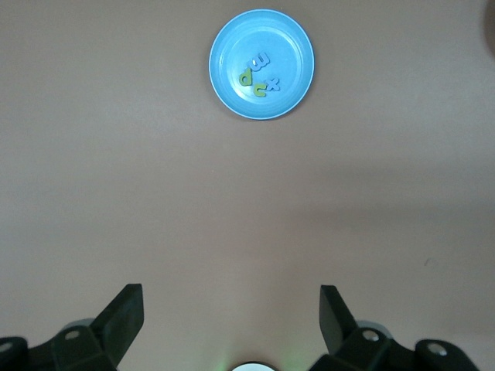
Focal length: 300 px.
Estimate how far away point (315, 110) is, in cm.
59.9
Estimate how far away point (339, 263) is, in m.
0.654
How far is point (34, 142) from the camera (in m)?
0.645
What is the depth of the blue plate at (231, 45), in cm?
57.1
